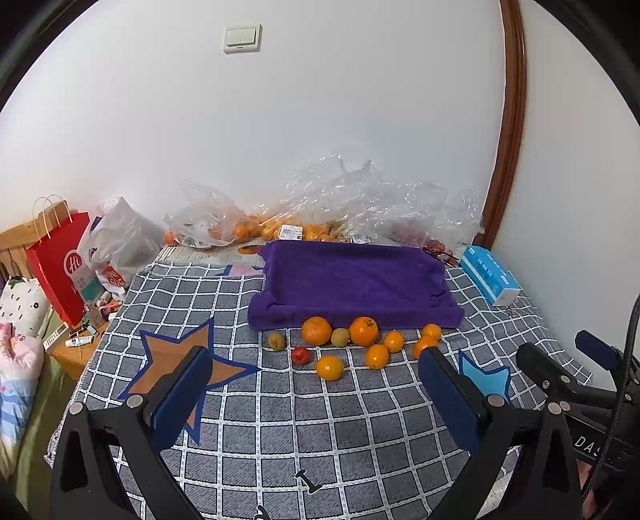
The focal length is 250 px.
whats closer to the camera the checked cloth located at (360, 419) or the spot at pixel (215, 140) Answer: The checked cloth located at (360, 419).
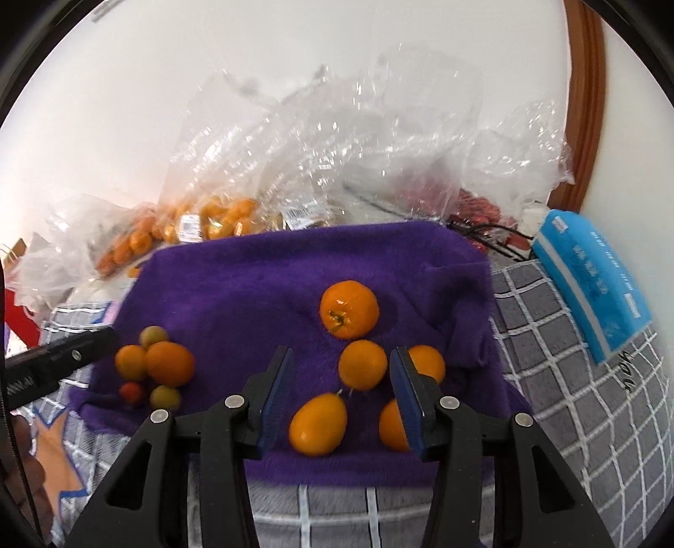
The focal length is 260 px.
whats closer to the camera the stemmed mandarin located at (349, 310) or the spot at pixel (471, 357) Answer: The spot at pixel (471, 357).
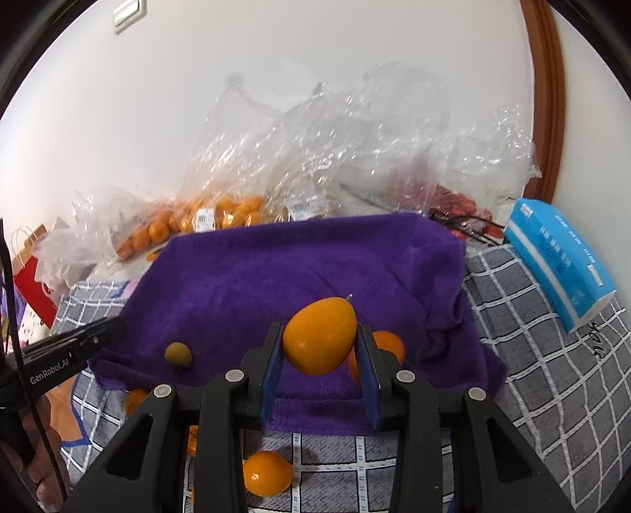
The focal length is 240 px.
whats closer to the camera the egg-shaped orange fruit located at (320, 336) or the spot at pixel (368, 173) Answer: The egg-shaped orange fruit located at (320, 336).
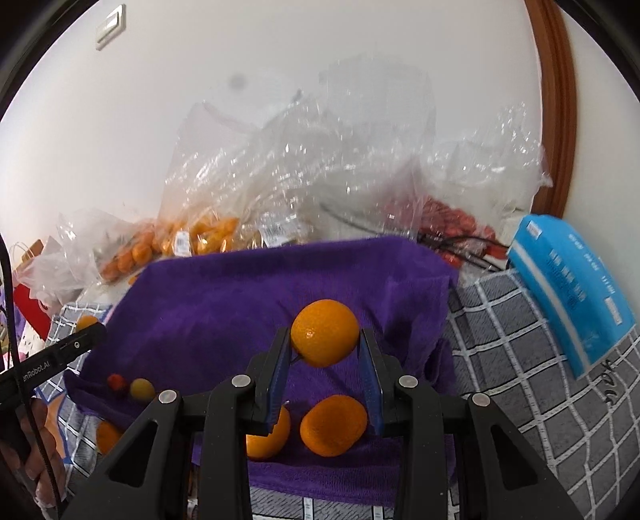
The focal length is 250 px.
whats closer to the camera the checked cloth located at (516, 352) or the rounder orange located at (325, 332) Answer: The rounder orange.
